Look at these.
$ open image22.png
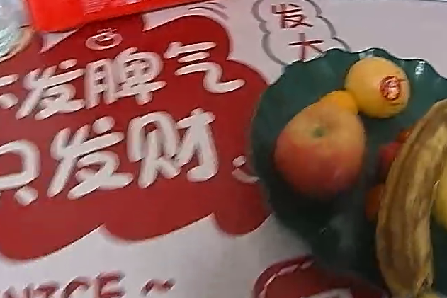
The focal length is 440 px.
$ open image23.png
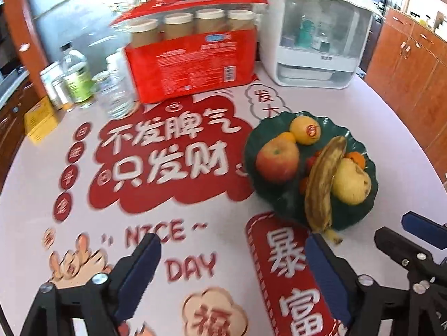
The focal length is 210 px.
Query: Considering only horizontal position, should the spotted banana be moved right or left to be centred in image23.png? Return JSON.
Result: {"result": "left"}
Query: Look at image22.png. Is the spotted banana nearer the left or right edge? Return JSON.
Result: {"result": "right"}
